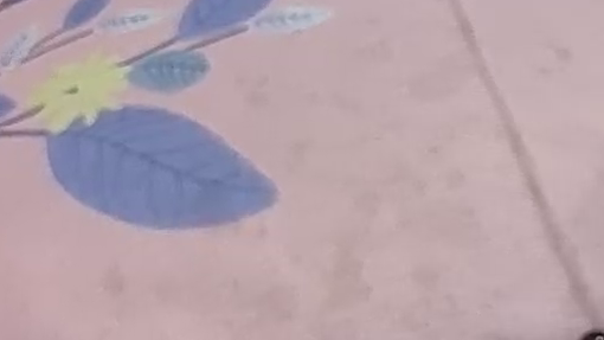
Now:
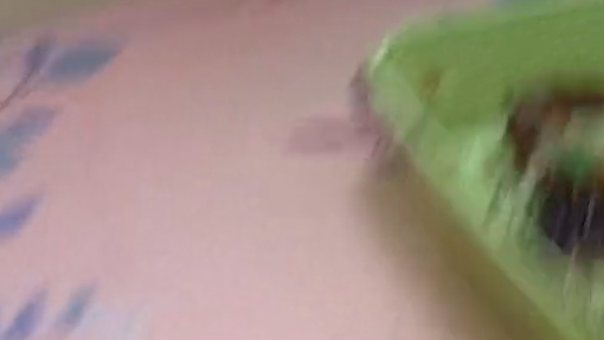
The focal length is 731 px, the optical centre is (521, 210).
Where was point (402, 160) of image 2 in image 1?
out of view
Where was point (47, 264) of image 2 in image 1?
out of view
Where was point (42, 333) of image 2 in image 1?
out of view
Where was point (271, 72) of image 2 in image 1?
out of view
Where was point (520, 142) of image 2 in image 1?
out of view
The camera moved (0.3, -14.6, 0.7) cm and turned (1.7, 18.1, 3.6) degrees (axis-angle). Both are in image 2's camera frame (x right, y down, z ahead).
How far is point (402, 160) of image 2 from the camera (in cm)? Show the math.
Same point in image 1: out of view, so can't triangulate
Depth by eye ≈ 31.3 cm
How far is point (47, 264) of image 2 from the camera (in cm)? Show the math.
Same point in image 1: out of view, so can't triangulate
Depth by eye ≈ 23.3 cm
